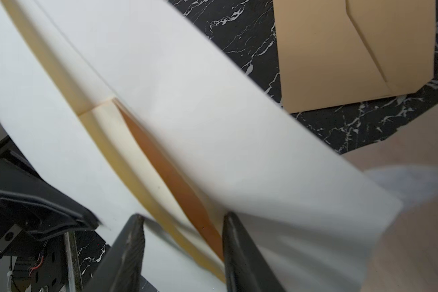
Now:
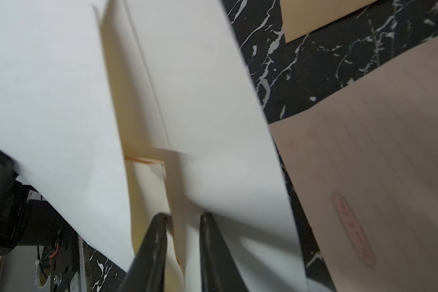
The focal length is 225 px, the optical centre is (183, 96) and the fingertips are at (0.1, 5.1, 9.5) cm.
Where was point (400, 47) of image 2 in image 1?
[361, 141]
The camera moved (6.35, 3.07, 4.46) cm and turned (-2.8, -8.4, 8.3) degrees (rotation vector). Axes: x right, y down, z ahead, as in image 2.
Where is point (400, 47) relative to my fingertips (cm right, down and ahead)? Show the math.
Match in image 1: (361, 141)
Lens distortion: small, but non-square pixels can throw off triangulation
Depth by eye ≈ 13.4 cm
Right of the camera ≈ 13.0 cm
Down from the camera ≈ -2.7 cm
Offset = (right, down, depth) − fingertips = (13.0, -2.7, 13.4) − (0.1, 5.1, 9.5) = (12.9, -7.8, 3.9) cm
Between the fingers? no
